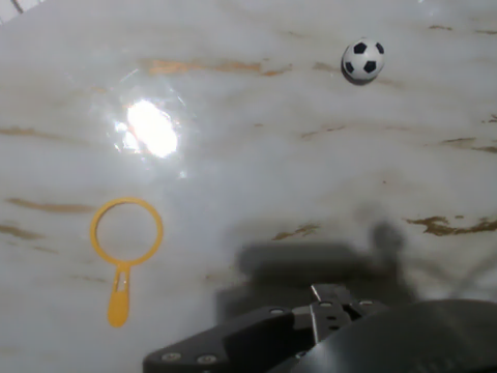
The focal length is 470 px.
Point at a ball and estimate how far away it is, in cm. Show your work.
Location: (362, 60)
Edge pixels: (362, 38), (362, 81)
Apparent size = 81 − 38 = 43 px
Real size ≈ 3.5 cm
Distance = focal length × real size ÷ apparent size = 470 × 3.5 ÷ 43 = 38.3 cm
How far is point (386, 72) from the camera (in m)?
0.431
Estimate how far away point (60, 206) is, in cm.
39.8
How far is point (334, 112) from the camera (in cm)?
42.6
